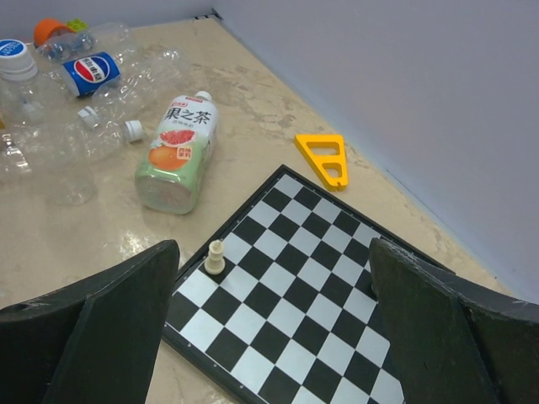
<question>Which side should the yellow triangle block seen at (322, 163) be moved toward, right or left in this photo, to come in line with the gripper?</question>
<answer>Left</answer>
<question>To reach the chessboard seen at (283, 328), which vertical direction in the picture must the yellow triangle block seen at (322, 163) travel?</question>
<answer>Down</answer>
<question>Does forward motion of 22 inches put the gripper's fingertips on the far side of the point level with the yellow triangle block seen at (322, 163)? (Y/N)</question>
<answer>Y</answer>
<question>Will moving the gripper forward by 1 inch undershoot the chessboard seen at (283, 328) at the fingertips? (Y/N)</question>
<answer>Y</answer>
